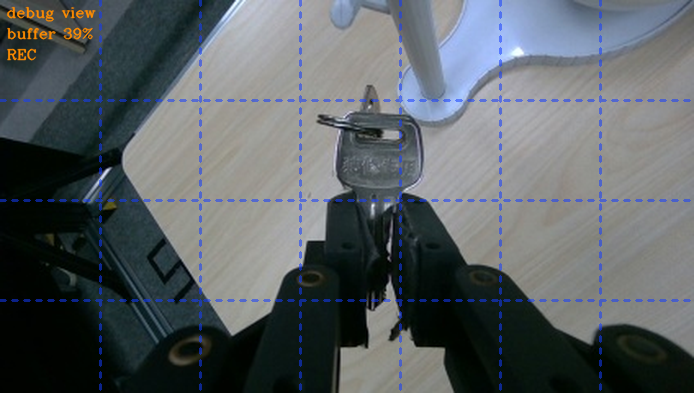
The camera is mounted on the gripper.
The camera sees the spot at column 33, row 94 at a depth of 1255 mm.
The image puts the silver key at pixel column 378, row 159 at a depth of 106 mm.
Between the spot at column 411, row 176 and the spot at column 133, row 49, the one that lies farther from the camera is the spot at column 133, row 49.
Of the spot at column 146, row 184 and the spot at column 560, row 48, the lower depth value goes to the spot at column 560, row 48.
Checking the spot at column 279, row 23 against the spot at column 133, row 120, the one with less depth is the spot at column 279, row 23.
